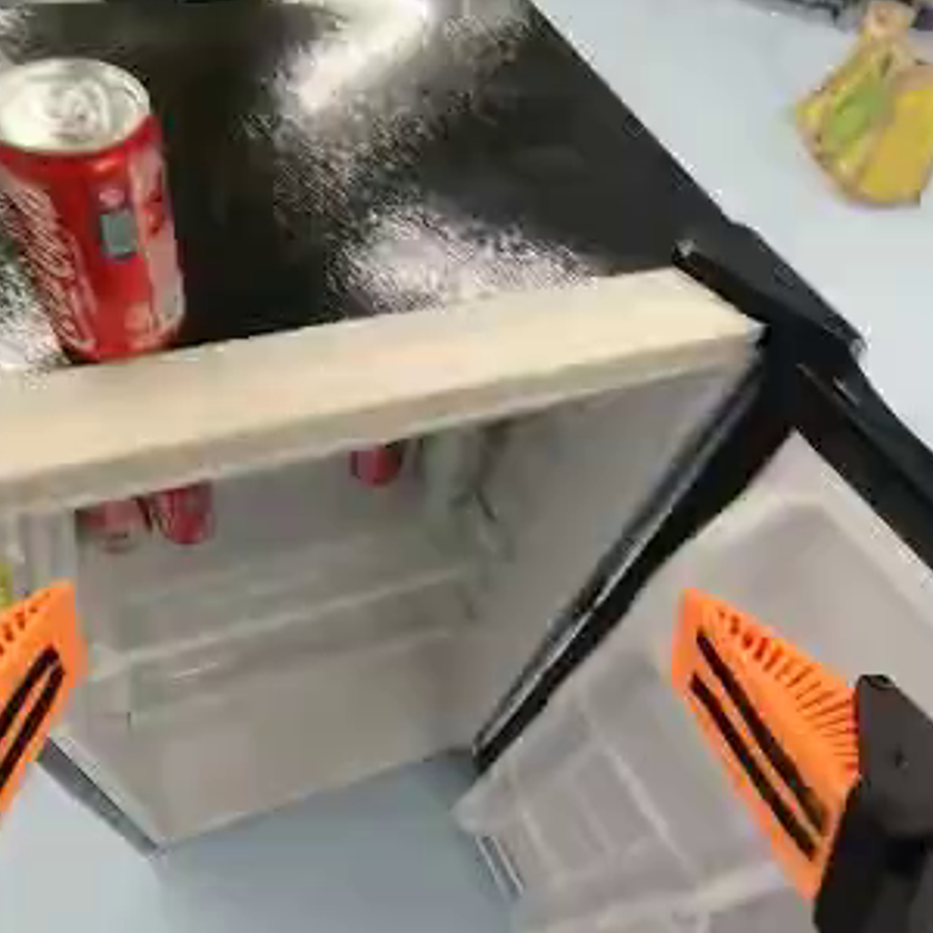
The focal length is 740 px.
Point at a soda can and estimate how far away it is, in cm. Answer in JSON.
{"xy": [85, 228], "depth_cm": 26.0}
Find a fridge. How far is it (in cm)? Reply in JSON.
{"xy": [377, 169], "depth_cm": 41.5}
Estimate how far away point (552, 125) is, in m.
0.458
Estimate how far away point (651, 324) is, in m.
0.361
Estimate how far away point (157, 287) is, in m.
0.296
